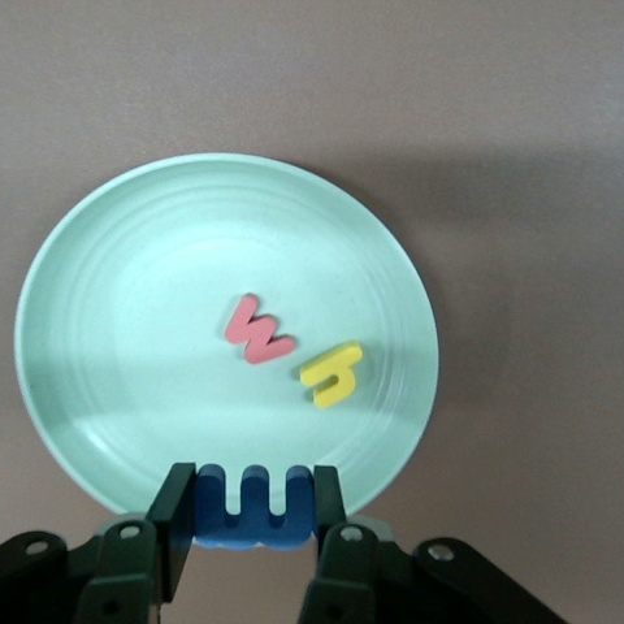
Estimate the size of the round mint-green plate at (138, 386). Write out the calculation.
Real size ≈ 19.4 cm
Edge pixels: (16, 332), (434, 332)
Apparent size = 434 - 16 = 418 px
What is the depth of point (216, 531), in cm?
14.9
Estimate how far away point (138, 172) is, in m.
0.21
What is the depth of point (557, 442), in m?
0.27
